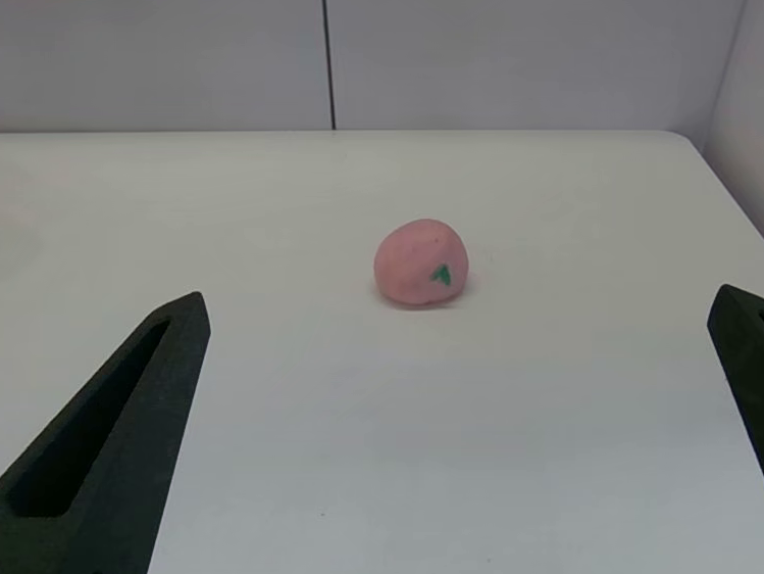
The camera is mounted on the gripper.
### Please work out how wide the peach is.
[a] 60 mm
[b] 17 mm
[c] 32 mm
[a]

### Range to the peach?
[a] 1380 mm
[b] 409 mm
[c] 223 mm
[d] 752 mm
[b]

